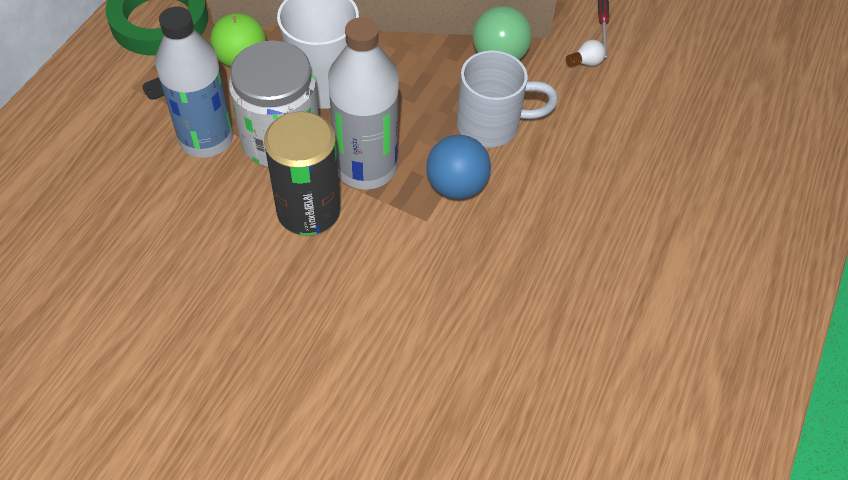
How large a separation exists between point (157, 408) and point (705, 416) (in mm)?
499

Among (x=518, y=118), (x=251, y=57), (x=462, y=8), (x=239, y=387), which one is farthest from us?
(x=462, y=8)

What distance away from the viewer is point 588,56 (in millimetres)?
1063

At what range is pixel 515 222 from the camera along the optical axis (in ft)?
3.152

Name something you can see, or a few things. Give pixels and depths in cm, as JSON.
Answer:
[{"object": "bottle", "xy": [364, 108], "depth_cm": 86.9}, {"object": "screwdriver", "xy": [603, 19], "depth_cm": 111.2}]

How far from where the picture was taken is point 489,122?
978mm

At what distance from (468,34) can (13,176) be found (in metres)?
0.532

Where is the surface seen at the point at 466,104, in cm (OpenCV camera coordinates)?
(4.5, -14.3, 97.5)

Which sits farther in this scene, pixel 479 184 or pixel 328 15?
pixel 328 15

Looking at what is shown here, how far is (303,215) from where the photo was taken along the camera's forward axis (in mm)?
908

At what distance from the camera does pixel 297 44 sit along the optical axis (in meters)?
0.942

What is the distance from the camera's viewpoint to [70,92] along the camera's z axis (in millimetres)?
1037

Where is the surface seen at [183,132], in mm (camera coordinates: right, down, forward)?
(-250, -112, 963)

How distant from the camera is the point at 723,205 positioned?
981mm

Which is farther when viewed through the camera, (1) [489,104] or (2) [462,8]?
(2) [462,8]

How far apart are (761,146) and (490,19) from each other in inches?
13.06

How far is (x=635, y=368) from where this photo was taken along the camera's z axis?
0.875 meters

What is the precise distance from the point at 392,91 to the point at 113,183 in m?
0.322
